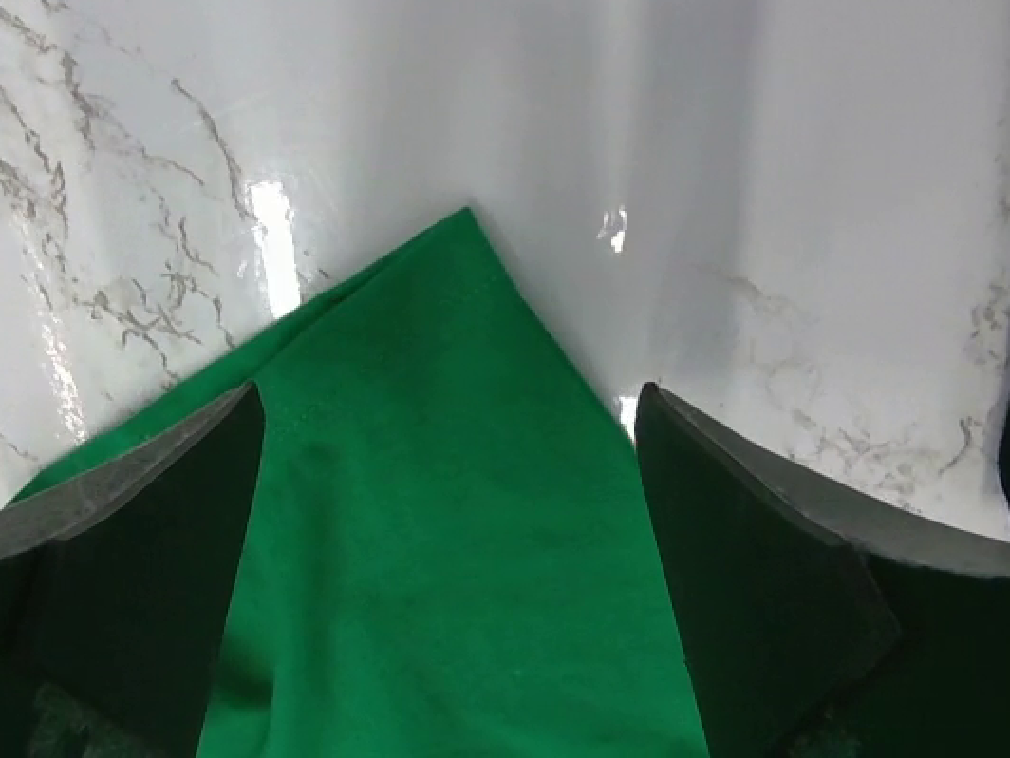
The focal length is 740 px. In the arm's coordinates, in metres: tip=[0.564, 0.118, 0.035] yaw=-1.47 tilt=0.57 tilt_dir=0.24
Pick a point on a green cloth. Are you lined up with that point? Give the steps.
Green cloth: at (452, 586)
Going straight down, the gripper lands at: (452, 381)
Offset right in the image ≈ 0.000 m
Offset up in the image ≈ -0.053 m
Image right, in the arm's axes = (cos(yaw), sin(yaw)) = (cos(-1.47), sin(-1.47)) = (0.101, -0.995)
Image up, in the arm's axes = (-sin(yaw), cos(yaw)) = (0.995, 0.101)
Move = offset right × image right + offset up × image up = 0.000 × (0.101, -0.995) + (-0.053) × (0.995, 0.101) = (-0.053, -0.005) m
Goal = tip + move = (0.564, 0.118) + (-0.053, -0.005) = (0.511, 0.113) m
Length of the move = √((-0.053)² + (-0.005)²) = 0.053 m
Lined up (within 0.02 m)? 0.053 ≥ 0.02, so no
